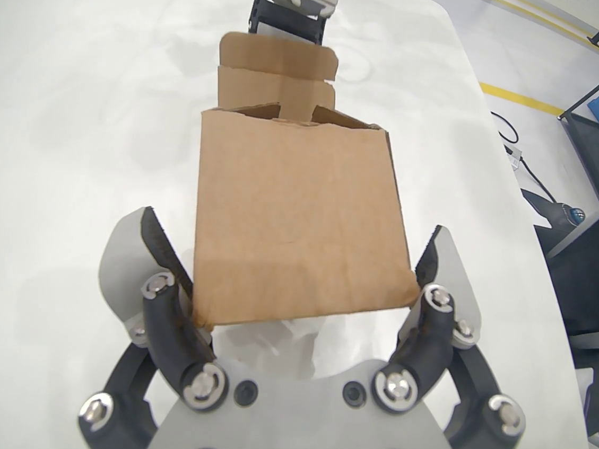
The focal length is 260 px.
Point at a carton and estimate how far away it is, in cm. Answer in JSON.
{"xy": [300, 222], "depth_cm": 9.4}
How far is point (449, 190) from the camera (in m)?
0.24
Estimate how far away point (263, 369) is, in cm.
14.1
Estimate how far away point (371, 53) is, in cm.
31.3
